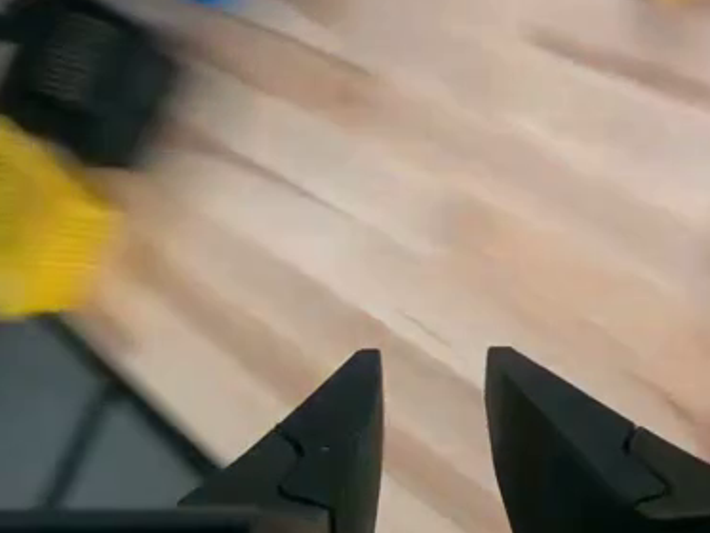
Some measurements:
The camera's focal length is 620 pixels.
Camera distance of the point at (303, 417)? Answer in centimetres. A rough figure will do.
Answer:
8 cm
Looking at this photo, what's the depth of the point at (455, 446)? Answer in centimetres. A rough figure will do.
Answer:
34 cm
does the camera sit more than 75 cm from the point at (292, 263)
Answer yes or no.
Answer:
no
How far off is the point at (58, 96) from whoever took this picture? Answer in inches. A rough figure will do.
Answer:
21 in
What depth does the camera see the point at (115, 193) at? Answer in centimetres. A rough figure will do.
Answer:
50 cm
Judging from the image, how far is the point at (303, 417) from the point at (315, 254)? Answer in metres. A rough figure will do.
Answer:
0.32 m
